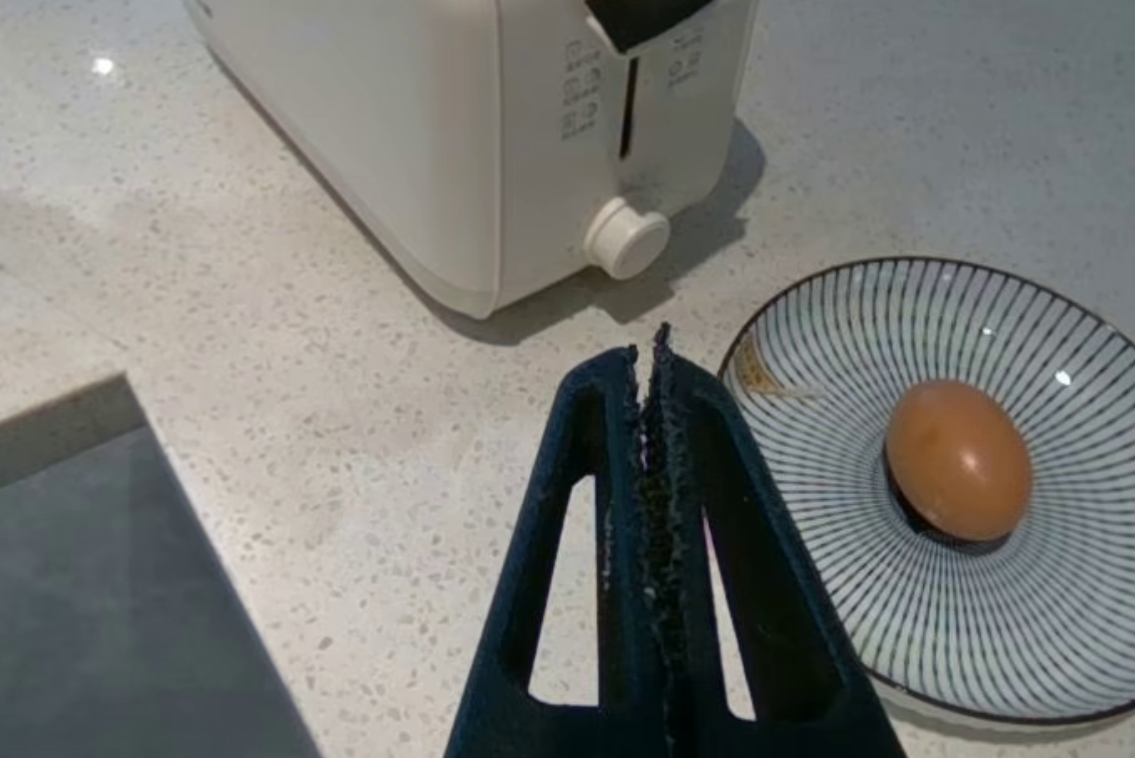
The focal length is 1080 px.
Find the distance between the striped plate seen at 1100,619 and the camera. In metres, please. 0.363
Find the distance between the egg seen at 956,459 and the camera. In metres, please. 0.359
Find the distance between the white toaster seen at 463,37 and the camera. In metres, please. 0.294
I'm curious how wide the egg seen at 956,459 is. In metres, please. 0.053
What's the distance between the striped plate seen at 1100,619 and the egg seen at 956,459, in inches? 3.0
